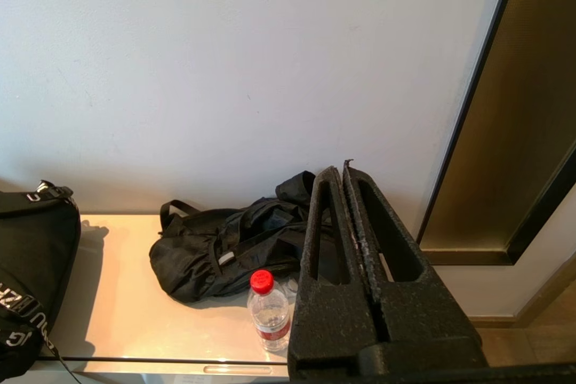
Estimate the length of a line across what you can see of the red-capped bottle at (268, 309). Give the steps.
Actual size ≈ 5.8 cm
Edges: (251, 316), (288, 303)
Size in the image = √((288 - 251)² + (316 - 303)²) = 39 px
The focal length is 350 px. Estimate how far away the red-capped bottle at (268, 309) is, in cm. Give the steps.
Distance from the camera = focal length × actual size / size in the image = 350 × 5.8 / 39 = 52.1 cm
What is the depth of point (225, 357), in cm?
62.0
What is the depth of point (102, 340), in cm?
65.1
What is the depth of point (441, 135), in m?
0.655
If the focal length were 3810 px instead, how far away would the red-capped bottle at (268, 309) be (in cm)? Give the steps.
Distance from the camera = focal length × actual size / size in the image = 3810 × 5.8 / 39 = 566.6 cm
